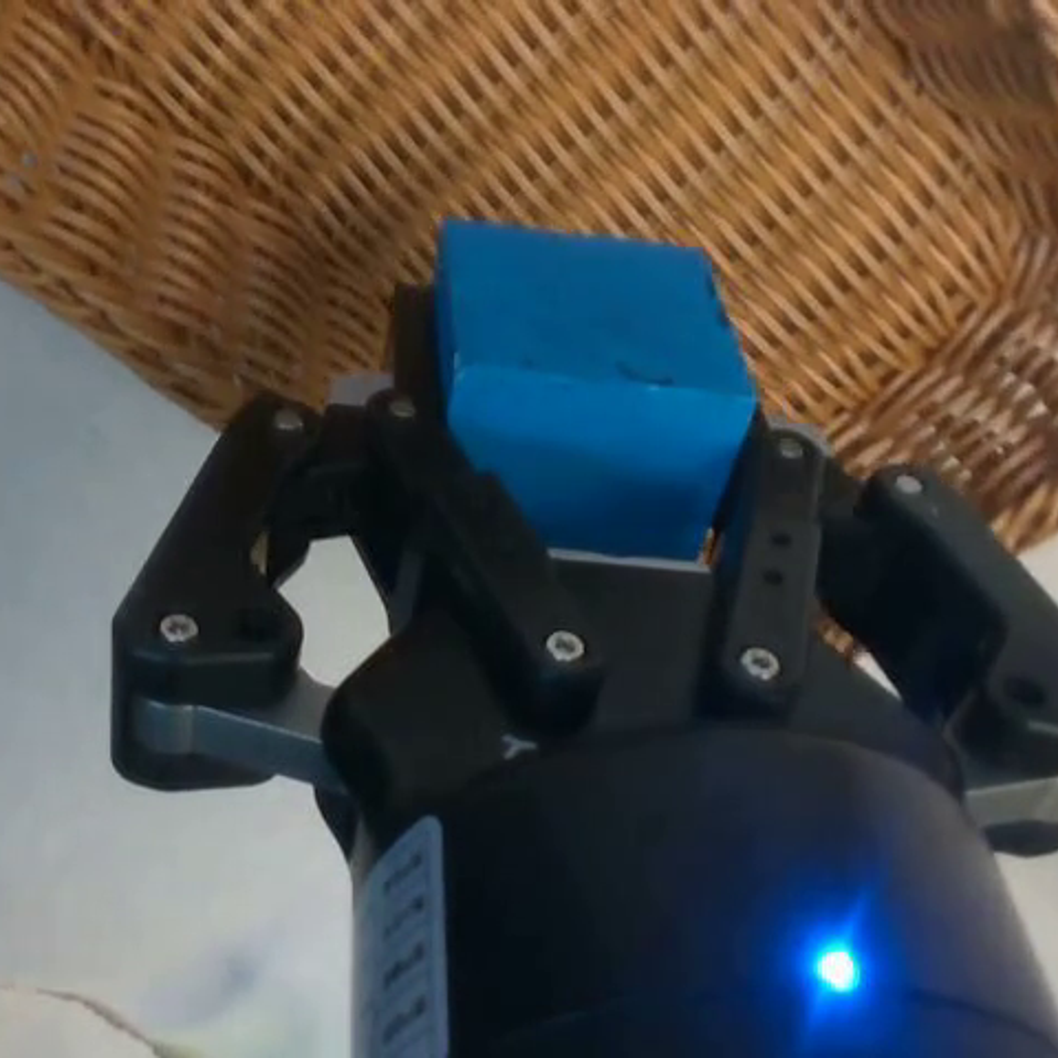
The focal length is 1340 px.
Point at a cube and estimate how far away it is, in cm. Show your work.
Location: (585, 397)
Edges: (443, 379), (752, 412)
Apparent size = √((752 − 443)² + (412 − 379)²) = 311 px
Actual size ≈ 4.2 cm
Distance = focal length × actual size / apparent size = 1340 × 4.2 / 311 = 18.1 cm
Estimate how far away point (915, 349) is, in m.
0.357
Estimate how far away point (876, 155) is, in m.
0.321
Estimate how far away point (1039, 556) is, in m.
0.432
